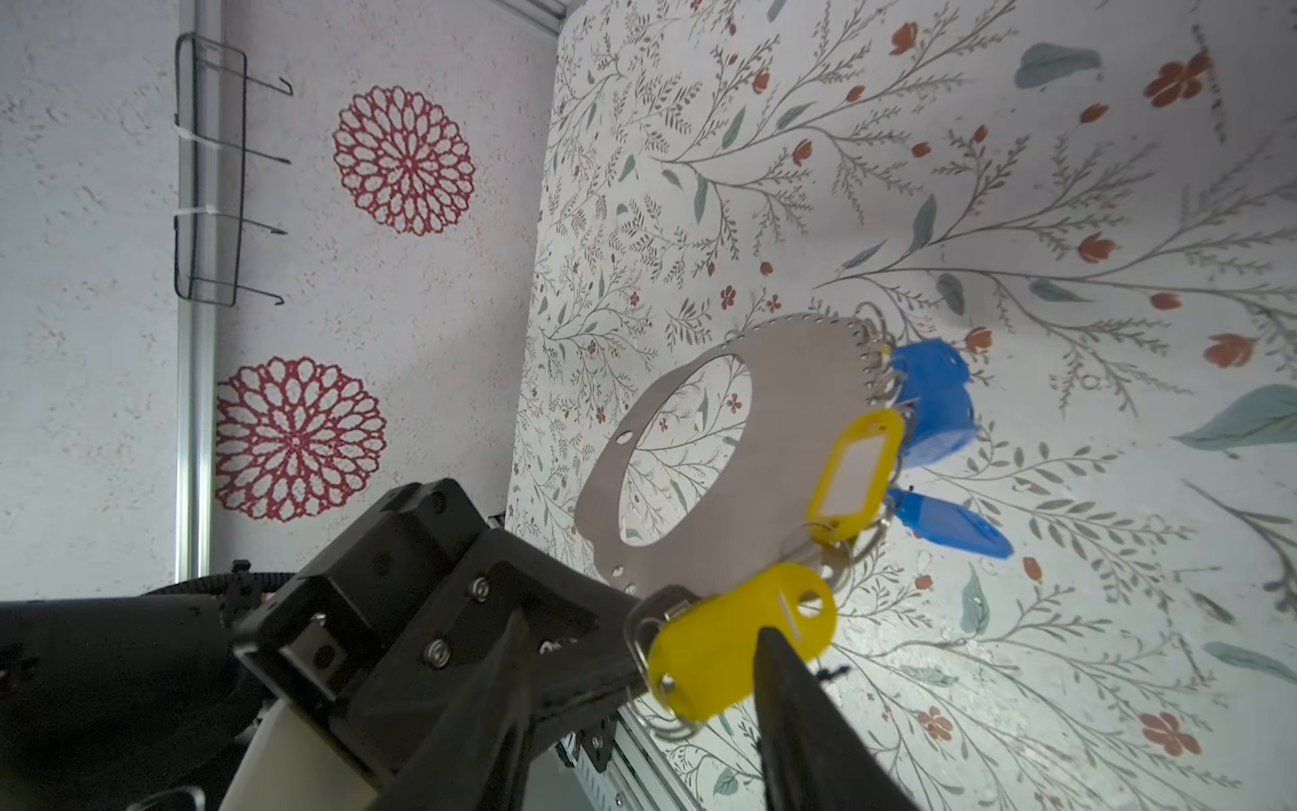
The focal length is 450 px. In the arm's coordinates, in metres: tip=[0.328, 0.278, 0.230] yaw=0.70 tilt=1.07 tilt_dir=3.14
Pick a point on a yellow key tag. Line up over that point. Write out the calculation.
Yellow key tag: at (862, 460)
Spot straight below the gripper: (720, 627)
Offset right in the picture: about 0.014 m
Offset up in the picture: about 0.037 m
Picture right, in the arm's axes = (cos(yaw), sin(yaw)) = (cos(0.70), sin(0.70)) = (0.765, 0.644)
Picture up, in the arm's axes = (-sin(yaw), cos(yaw)) = (-0.644, 0.765)
Move = offset right * picture right + offset up * picture up = 0.014 * (0.765, 0.644) + 0.037 * (-0.644, 0.765) = (-0.013, 0.037) m
Goal = tip + move = (0.328, 0.278) + (-0.013, 0.037) = (0.315, 0.315) m
Length of the move = sqrt((-0.013)^2 + 0.037^2) = 0.039 m
Lined up already (within 0.02 m)? 0.039 >= 0.02, so no
